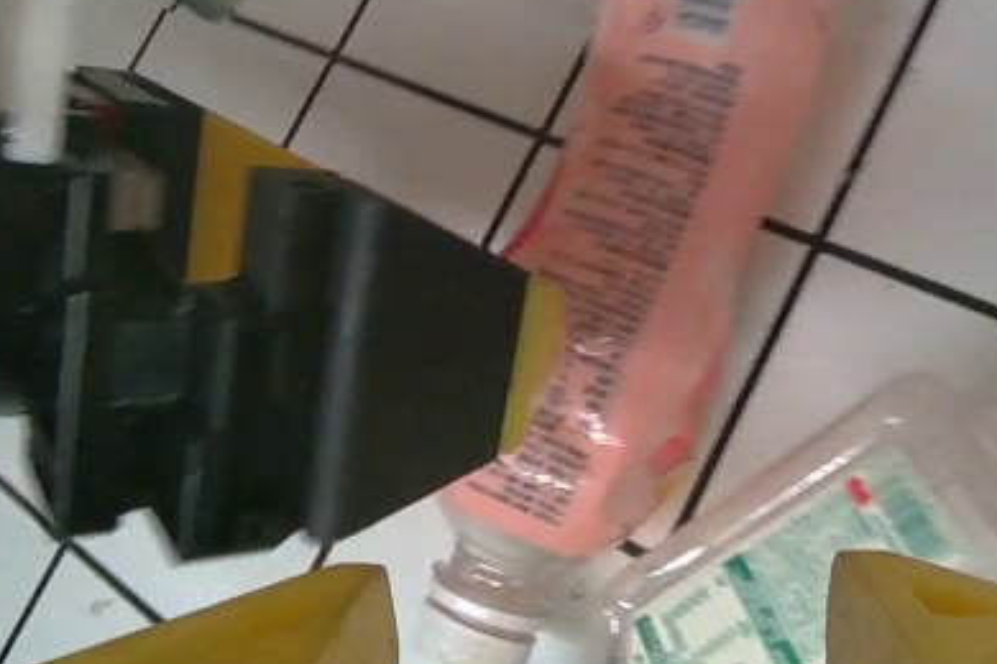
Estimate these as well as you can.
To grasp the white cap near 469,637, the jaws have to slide left.
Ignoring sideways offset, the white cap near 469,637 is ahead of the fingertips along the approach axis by 11 cm.
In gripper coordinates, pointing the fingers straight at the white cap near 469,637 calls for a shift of 3 cm to the left and 12 cm down.
